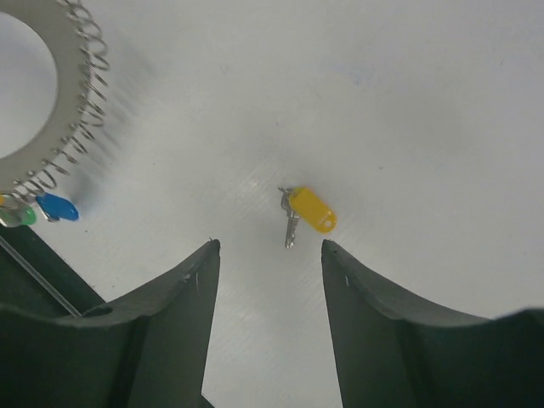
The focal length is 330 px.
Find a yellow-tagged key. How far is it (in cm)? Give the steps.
Location: (304, 203)
Endpoints: (291, 191), (333, 227)
Span in pixels = √((333 − 291)² + (227 − 191)²) = 55 px
Actual span ≈ 4.8 cm
Distance = focal length × actual span ÷ span in pixels = 330 × 4.8 ÷ 55 = 28.8 cm
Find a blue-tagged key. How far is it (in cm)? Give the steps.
Location: (57, 207)
Endpoints: (53, 219), (61, 197)
Span in pixels = √((61 − 53)² + (219 − 197)²) = 23 px
Actual span ≈ 2.0 cm
Distance = focal length × actual span ÷ span in pixels = 330 × 2.0 ÷ 23 = 28.7 cm
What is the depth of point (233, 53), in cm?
29.3
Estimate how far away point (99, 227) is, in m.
0.301
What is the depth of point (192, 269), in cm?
10.5
